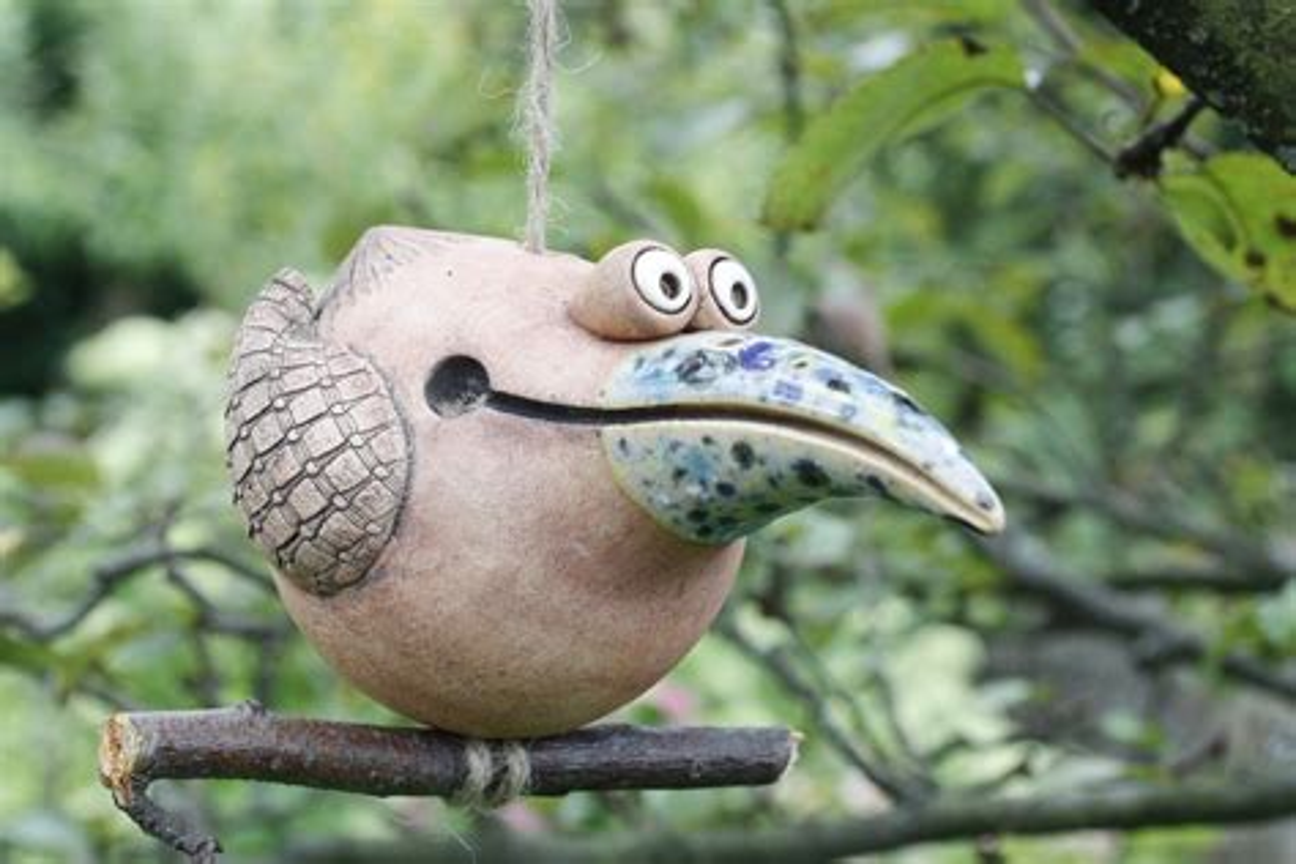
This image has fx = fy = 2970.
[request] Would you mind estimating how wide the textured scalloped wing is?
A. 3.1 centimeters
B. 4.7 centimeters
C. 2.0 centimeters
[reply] B
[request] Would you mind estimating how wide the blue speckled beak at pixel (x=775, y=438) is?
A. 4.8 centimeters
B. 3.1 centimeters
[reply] A
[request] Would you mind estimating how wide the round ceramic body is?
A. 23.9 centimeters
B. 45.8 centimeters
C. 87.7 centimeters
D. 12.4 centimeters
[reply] D
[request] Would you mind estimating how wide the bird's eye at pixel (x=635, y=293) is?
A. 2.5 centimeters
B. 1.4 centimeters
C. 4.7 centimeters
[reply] A
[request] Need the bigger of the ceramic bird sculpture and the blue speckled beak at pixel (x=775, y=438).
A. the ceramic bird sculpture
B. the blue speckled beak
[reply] A
